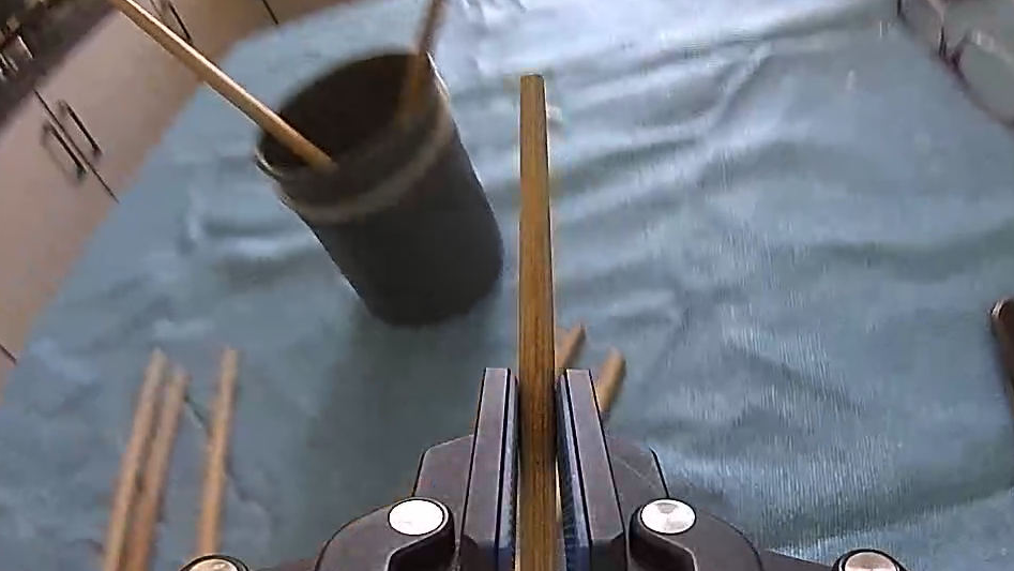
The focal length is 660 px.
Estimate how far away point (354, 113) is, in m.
0.287
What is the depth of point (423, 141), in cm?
24.2
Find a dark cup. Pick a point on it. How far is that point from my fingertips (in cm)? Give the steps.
Where the fingertips would meet: pixel (531, 397), depth: about 12.9 cm
Dark cup: pixel (404, 218), depth: about 25.1 cm
Ahead = object depth - fingertip depth = 25.1 - 12.9 = 12.2 cm
Right of the fingertips: about -4.8 cm
Down from the fingertips: about -3.6 cm
Straight-line distance = sqrt(ahead^2 + right^2 + down^2) = sqrt(12.2^2 + (-4.8)^2 + (-3.6)^2) = 13.6 cm
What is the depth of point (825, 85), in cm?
32.7
